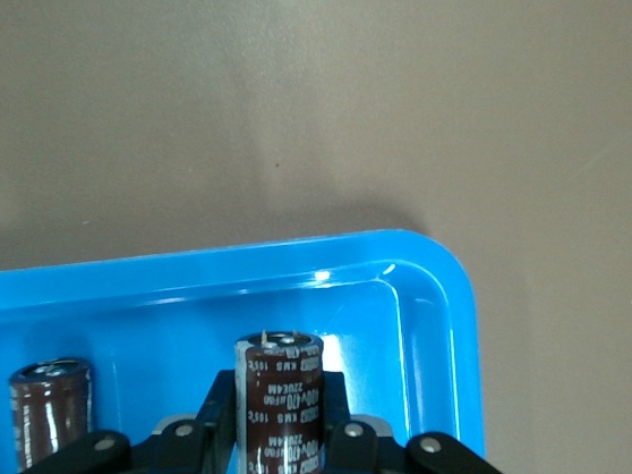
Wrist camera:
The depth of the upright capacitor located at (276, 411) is 0.132 metres.
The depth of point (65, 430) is 0.174 metres.
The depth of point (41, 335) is 0.193 metres.
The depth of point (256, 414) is 0.133 metres.
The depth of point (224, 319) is 0.202 metres.
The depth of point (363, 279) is 0.206 metres.
